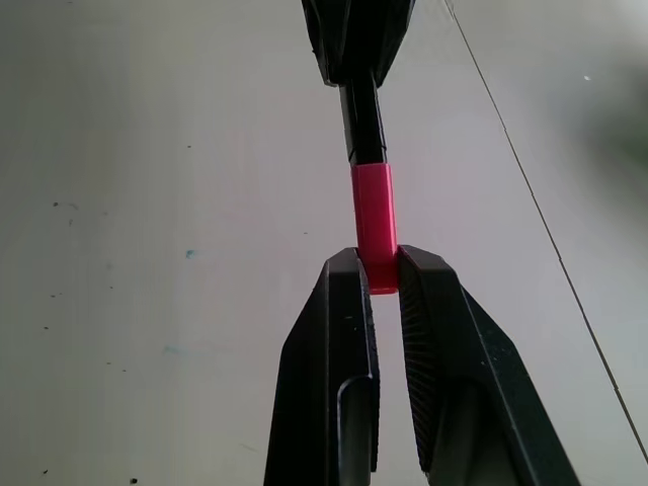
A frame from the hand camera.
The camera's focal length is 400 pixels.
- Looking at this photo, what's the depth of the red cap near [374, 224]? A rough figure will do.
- About 99 millimeters
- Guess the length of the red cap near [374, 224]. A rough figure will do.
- About 33 millimeters
